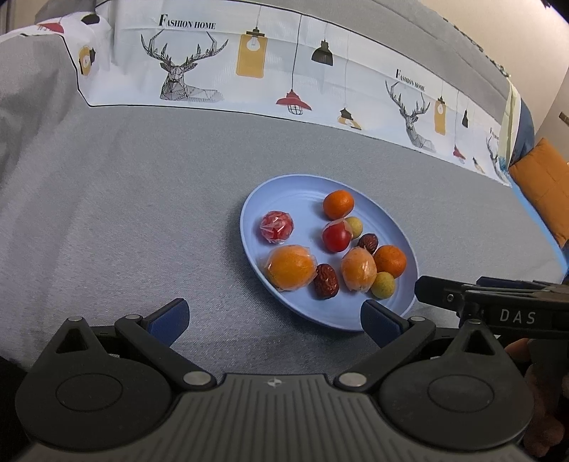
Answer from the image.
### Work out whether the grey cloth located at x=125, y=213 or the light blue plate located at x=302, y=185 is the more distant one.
The light blue plate.

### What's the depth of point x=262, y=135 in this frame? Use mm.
416 mm.

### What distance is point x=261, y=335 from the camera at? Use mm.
201 mm.

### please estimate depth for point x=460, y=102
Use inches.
27.3 in.

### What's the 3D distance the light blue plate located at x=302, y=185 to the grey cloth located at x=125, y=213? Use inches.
8.2 in.

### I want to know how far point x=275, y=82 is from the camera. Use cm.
51.3 cm.

